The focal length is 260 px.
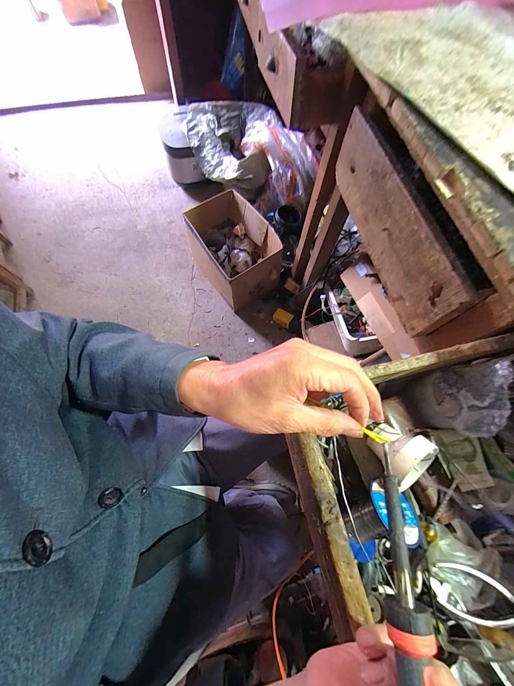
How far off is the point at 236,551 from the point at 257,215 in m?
1.01

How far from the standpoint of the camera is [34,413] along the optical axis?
20.5 cm

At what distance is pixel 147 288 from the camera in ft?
3.77

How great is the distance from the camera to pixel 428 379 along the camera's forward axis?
358 millimetres

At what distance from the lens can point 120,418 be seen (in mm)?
425

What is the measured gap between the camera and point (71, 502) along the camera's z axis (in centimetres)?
20.9

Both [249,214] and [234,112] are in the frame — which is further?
[234,112]

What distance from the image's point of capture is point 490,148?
309mm

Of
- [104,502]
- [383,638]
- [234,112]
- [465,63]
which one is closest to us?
[383,638]

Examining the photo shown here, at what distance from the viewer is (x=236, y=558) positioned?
1.344ft

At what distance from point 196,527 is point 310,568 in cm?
64.1

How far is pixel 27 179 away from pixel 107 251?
564 mm

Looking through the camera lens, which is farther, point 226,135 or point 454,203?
point 226,135

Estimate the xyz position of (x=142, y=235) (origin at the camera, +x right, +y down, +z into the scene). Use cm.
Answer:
(-54.3, -50.5, 122.9)

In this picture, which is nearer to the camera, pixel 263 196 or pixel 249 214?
pixel 249 214

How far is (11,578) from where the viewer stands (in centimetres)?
15.3

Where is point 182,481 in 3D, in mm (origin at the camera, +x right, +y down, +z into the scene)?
(-115, 212, 400)

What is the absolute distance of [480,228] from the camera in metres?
0.27

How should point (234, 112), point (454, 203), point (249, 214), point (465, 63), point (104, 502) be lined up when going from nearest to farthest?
point (104, 502) < point (454, 203) < point (465, 63) < point (249, 214) < point (234, 112)

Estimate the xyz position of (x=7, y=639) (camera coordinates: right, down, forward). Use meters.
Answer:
(-0.135, 0.160, 0.140)

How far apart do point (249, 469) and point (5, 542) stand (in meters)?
0.37

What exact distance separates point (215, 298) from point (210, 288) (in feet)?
0.17

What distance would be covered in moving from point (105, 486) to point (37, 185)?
5.223ft
